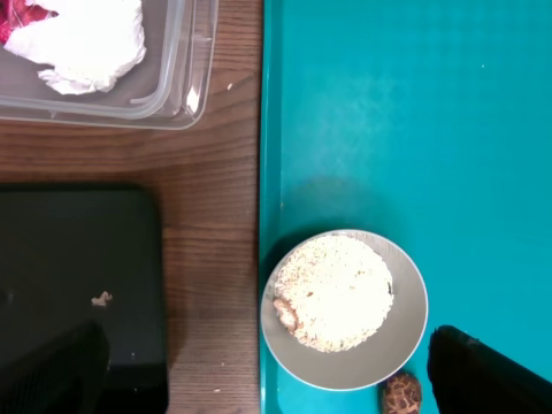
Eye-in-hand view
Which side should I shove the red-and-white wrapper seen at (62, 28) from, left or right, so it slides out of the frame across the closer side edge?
Right.

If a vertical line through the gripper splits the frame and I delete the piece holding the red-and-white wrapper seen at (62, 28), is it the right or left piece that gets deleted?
Left.

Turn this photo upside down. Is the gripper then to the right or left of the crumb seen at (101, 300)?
Left.

